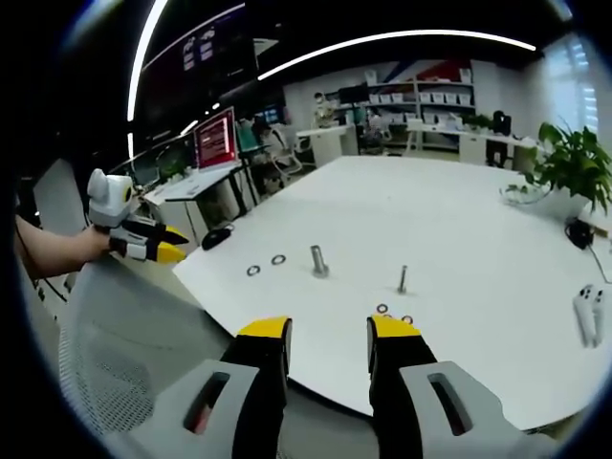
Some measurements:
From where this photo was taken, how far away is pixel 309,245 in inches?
19.9
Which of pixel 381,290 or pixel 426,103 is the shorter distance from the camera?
pixel 381,290
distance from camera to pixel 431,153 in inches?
151.3
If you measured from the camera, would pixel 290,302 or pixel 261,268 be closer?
pixel 290,302
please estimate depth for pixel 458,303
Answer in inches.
10.7
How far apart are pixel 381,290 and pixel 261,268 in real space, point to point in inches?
10.8
